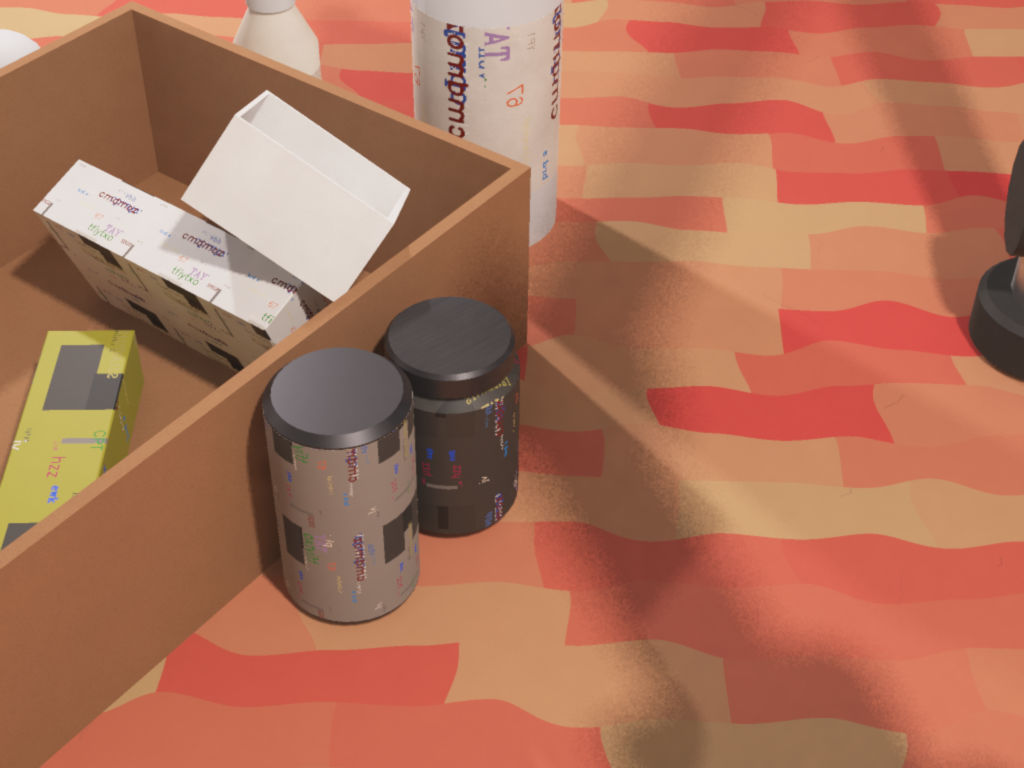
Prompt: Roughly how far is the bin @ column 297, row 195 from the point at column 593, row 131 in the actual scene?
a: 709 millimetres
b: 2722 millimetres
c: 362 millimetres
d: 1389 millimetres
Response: c

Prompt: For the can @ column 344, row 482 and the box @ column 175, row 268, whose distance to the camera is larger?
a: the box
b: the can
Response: a

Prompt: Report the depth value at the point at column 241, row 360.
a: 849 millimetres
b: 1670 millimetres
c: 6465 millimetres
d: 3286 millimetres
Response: a

